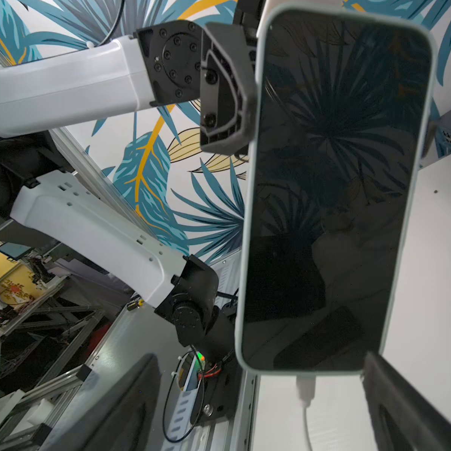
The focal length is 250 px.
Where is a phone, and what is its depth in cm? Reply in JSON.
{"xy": [330, 195], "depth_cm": 10.5}
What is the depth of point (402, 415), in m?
0.070
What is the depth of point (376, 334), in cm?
11.5
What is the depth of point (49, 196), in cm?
26.0
